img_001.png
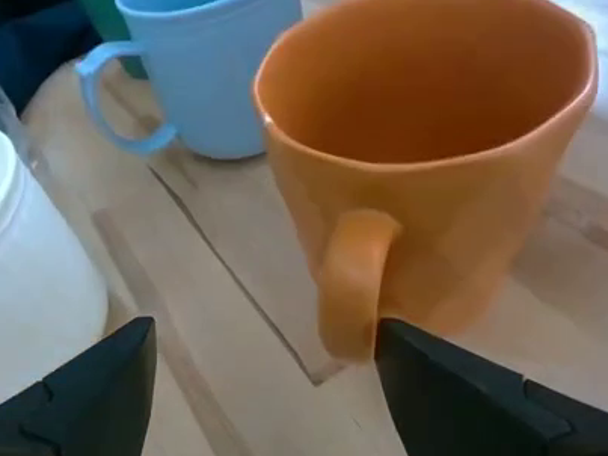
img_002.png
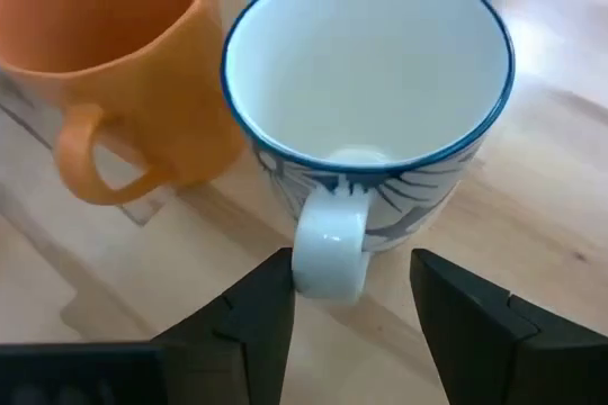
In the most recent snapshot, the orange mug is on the left.
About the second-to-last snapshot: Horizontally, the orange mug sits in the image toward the right.
